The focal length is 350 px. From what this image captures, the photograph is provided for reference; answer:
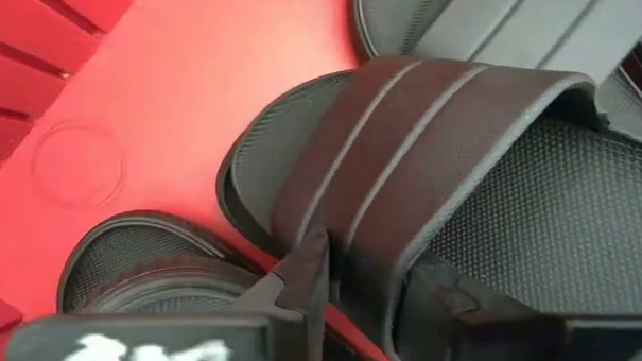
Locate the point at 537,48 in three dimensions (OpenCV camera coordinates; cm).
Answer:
(10.7, -6.5, 17.0)

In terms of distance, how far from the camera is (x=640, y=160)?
13.0cm

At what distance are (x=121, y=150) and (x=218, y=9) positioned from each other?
10.8 centimetres

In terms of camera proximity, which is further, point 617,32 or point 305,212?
point 617,32

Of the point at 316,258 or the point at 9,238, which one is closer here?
the point at 316,258

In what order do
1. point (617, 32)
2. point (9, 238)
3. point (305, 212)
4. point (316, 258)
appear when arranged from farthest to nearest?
point (9, 238) → point (617, 32) → point (305, 212) → point (316, 258)

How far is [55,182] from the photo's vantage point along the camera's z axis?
8.36 inches

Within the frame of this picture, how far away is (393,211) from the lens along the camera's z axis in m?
0.088

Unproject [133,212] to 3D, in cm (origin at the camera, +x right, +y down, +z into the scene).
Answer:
(-10.9, 1.9, 19.8)

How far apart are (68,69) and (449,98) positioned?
223 millimetres

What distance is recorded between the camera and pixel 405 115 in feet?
0.331

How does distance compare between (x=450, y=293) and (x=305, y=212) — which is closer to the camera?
(x=450, y=293)

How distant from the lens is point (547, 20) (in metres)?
0.170

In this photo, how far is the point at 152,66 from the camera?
0.215 metres

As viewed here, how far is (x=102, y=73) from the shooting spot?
212 mm

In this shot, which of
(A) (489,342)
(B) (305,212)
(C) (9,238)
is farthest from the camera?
(C) (9,238)

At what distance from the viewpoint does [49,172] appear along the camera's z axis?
212mm

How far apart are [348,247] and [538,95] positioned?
0.197 ft

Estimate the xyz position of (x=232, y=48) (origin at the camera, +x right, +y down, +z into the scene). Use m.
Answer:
(-0.056, -0.084, 0.220)

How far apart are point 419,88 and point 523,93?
0.096 feet

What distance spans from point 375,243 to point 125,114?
7.69 inches

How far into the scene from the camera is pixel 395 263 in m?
0.084

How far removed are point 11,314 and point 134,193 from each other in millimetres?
103
